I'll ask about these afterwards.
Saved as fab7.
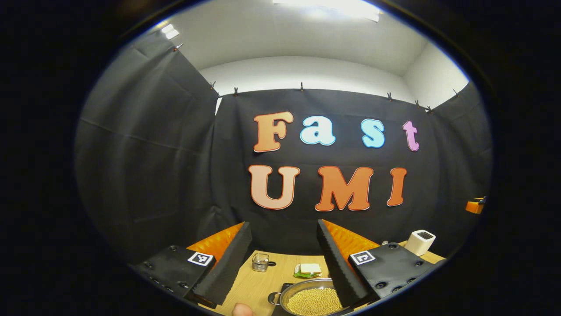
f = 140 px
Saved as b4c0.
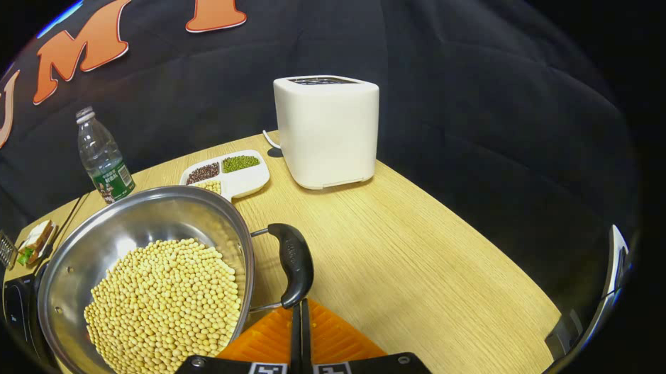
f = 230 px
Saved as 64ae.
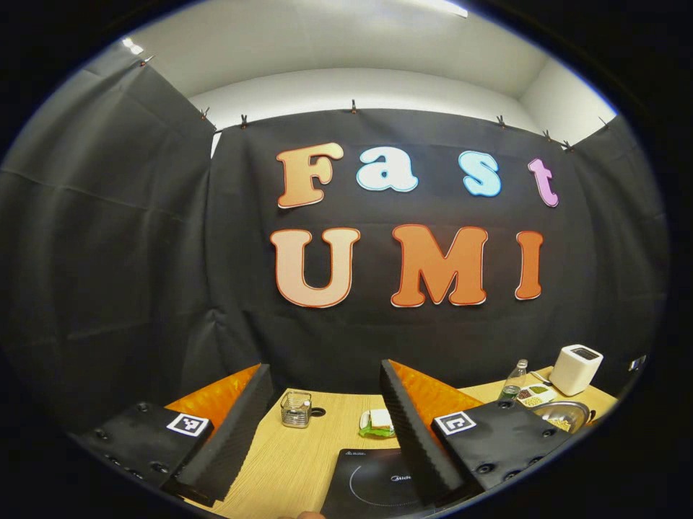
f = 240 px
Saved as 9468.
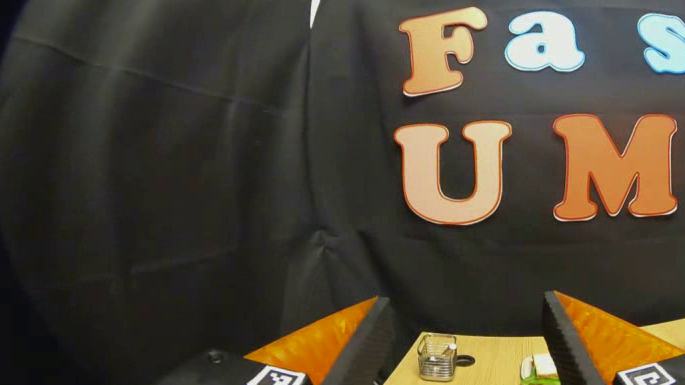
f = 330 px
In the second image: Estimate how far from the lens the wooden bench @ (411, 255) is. From where the picture was taken, the wooden bench @ (411, 255) is about 7.9 inches away.
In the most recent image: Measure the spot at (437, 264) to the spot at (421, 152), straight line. The distance from the spot at (437, 264) to the spot at (421, 152) is 13.1 inches.
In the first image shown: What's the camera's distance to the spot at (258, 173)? The spot at (258, 173) sits 32.7 inches from the camera.
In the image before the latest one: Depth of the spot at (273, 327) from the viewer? Looking through the camera, the spot at (273, 327) is about 28.9 inches away.
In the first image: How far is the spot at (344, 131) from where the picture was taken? Measured from the camera, the spot at (344, 131) is 31.3 inches away.
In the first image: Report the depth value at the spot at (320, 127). The distance between the lens and the spot at (320, 127) is 32.6 inches.
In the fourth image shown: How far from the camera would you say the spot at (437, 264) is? By my estimate, the spot at (437, 264) is 30.7 inches from the camera.
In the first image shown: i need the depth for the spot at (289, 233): The depth at the spot at (289, 233) is 28.4 inches.
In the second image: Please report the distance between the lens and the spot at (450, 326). The camera sees the spot at (450, 326) at a depth of 5.2 inches.
